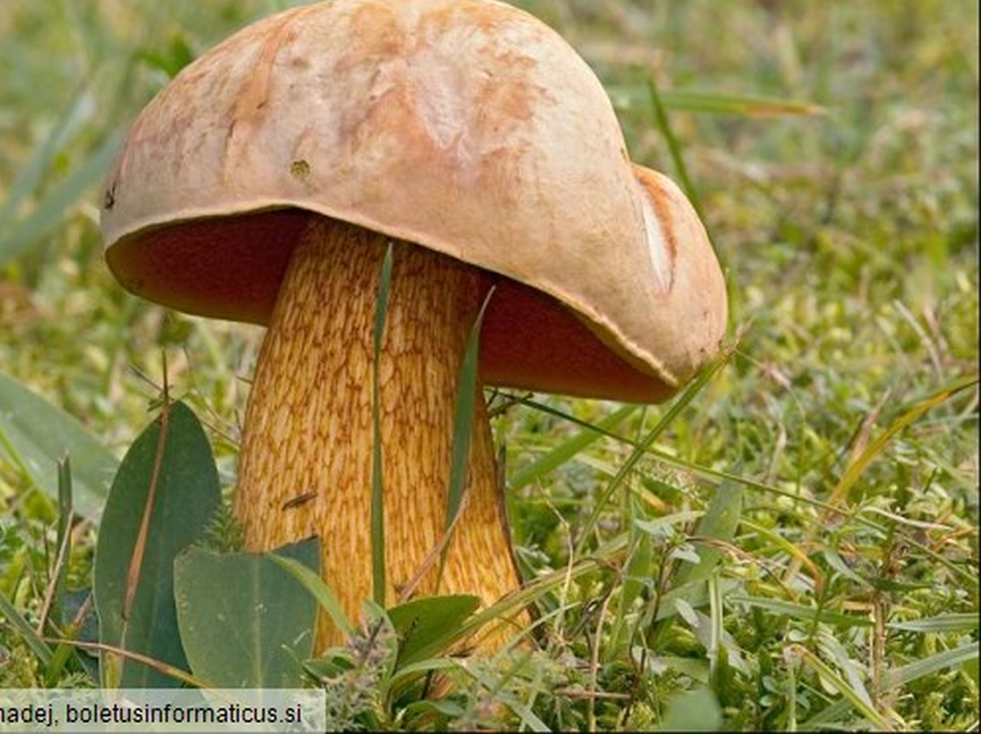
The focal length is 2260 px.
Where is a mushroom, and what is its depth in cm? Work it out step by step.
Position in the image: (456, 227)
Edge pixels: (273, 20), (516, 583)
Size in the image = √((516 - 273)² + (583 - 20)²) = 613 px
Real size ≈ 10.2 cm
Depth = focal length · real size / size in the image = 2260 · 10.2 / 613 = 37.6 cm
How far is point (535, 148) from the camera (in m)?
0.360
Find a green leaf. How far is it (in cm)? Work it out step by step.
Position in the image: (152, 543)
Edge pixels: (125, 687), (178, 403)
Size in the image = √((178 - 125)² + (687 - 403)²) = 289 px
Real size ≈ 5.1 cm
Depth = focal length · real size / size in the image = 2260 · 5.1 / 289 = 39.9 cm
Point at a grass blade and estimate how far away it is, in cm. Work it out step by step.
Position in the image: (379, 437)
Edge pixels: (376, 598), (387, 243)
Size in the image = √((387 - 376)² + (598 - 243)²) = 355 px
Real size ≈ 5.9 cm
Depth = focal length · real size / size in the image = 2260 · 5.9 / 355 = 37.6 cm
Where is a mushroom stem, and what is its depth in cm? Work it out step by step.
Position in the image: (338, 421)
Edge pixels: (342, 223), (393, 598)
Size in the image = √((393 - 342)² + (598 - 223)²) = 378 px
Real size ≈ 6.8 cm
Depth = focal length · real size / size in the image = 2260 · 6.8 / 378 = 40.7 cm
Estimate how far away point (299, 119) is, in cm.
36.3
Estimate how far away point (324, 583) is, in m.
0.384
